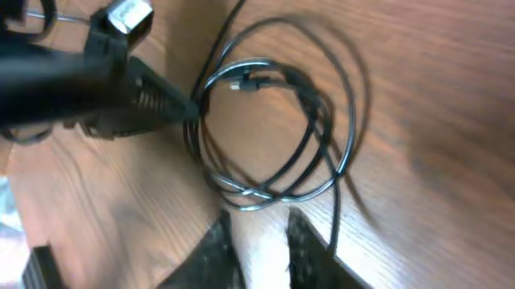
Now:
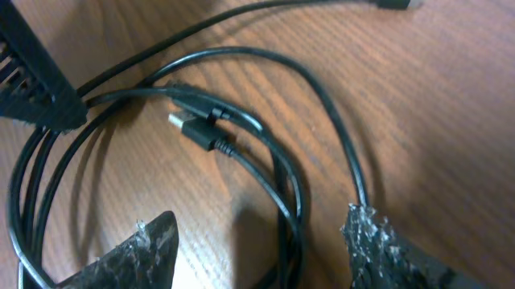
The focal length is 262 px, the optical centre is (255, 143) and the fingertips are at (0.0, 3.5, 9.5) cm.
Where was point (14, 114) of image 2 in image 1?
[172, 121]
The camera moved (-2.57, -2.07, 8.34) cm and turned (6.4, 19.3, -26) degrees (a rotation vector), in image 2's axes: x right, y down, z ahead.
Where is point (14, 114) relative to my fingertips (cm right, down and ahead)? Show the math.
Match in image 1: (172, 121)
Lens distortion: small
With the camera's turn undone = (172, 121) rotated by (-6.4, -19.3, 26) degrees = (80, 87)
Disparity in x = 80 - 14 = 66 px
Pixels from centre = 80 - 255 = -175 px
Depth = (focal length * move right - pixels from centre * move ahead) / disparity = (262 * (-2.57) - (-175) * 8.34) / 66 = (-673.34 - (-1459.5)) / 66 = 786.16 / 66 = 11.9 cm
Right of the camera ≈ -11.1 cm
Down from the camera ≈ -1.3 cm
From the fingertips = (right, down, depth) - fingertips = (-11.1, -1.3, 11.9) - (0.0, 3.5, 9.5) = (-11.1, -4.8, 2.4) cm
Is that point where the fingertips would close? no
